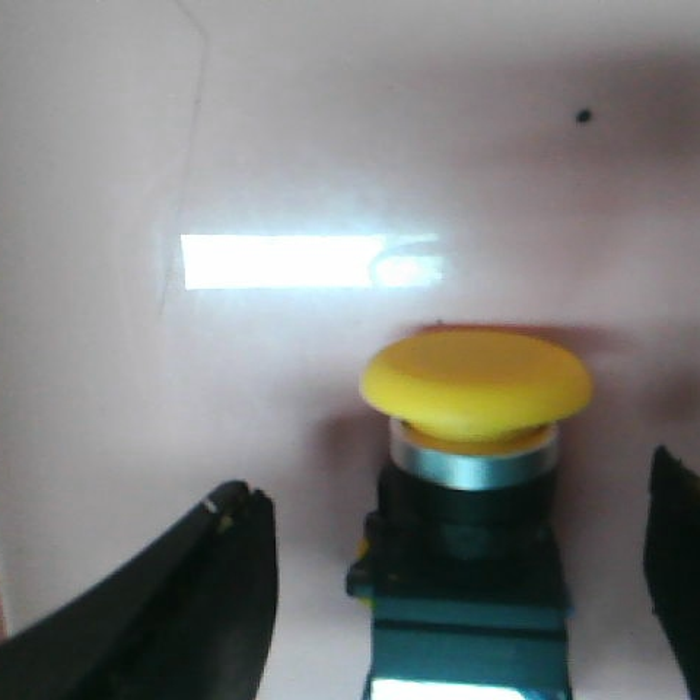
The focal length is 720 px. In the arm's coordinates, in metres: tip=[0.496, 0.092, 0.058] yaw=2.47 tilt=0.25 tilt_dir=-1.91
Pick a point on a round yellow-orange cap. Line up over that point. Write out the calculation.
Round yellow-orange cap: pixel (464, 385)
Where the gripper would land: (460, 530)
Offset right in the image ≈ 0.001 m
Offset up in the image ≈ 0.024 m
Image right, in the arm's axes = (cos(yaw), sin(yaw)) = (cos(2.47), sin(2.47)) = (-0.783, 0.622)
Image up, in the arm's axes = (-sin(yaw), cos(yaw)) = (-0.622, -0.783)
Move = offset right × image right + offset up × image up = 0.001 × (-0.783, 0.622) + 0.024 × (-0.622, -0.783) = (-0.016, -0.018) m
New position = tip + move = (0.496, 0.092) + (-0.016, -0.018) = (0.480, 0.074) m
Distance to move = √((-0.016)² + (-0.018)²) = 0.024 m
Lined up already (within 0.02 m)? 0.024 ≥ 0.02, so no
